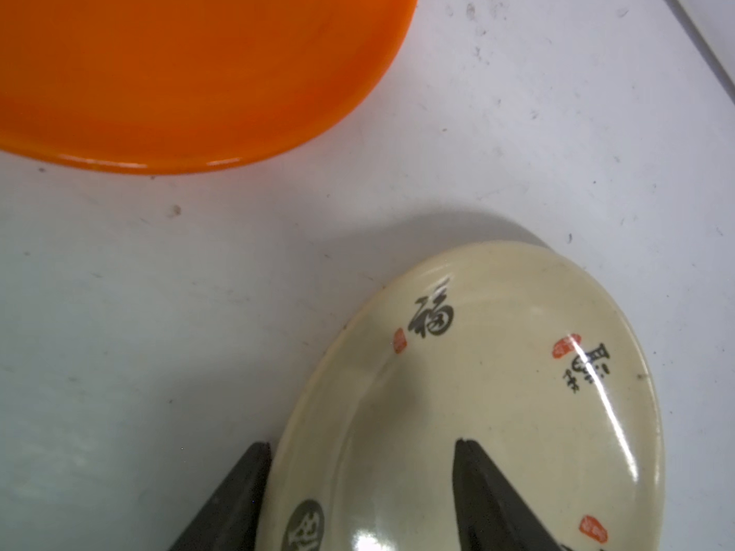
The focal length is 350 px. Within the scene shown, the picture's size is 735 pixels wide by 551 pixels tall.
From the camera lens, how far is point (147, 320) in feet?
0.278

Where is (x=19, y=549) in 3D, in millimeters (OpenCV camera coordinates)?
(-75, 55, 77)

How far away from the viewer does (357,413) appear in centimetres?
9.8

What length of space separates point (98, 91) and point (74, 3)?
0.019 m

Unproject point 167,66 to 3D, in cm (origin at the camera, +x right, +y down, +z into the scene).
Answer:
(-4.6, -4.5, 7.9)

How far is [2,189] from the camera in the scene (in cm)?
7.3

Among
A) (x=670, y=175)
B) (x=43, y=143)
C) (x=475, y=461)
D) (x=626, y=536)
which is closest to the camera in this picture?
(x=43, y=143)

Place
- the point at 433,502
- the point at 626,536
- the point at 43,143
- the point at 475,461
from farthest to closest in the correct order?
1. the point at 626,536
2. the point at 433,502
3. the point at 475,461
4. the point at 43,143

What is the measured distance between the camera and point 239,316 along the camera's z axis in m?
0.093

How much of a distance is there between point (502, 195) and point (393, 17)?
0.220 feet

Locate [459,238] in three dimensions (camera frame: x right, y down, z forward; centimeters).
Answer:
(3.2, -1.2, 12.2)

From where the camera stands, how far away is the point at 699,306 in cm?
17.8

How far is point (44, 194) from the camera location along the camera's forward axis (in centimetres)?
7.6

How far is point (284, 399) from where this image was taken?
9.8 cm

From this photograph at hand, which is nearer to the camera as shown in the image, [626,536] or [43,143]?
[43,143]

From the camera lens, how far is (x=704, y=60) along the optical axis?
18.2 centimetres

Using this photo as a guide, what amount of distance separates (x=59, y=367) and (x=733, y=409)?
28.9 cm

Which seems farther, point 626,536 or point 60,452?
point 626,536

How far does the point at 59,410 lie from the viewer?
0.078 m

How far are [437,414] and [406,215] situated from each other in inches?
2.31

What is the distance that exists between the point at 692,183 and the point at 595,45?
3.44 inches

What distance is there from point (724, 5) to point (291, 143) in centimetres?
26.0
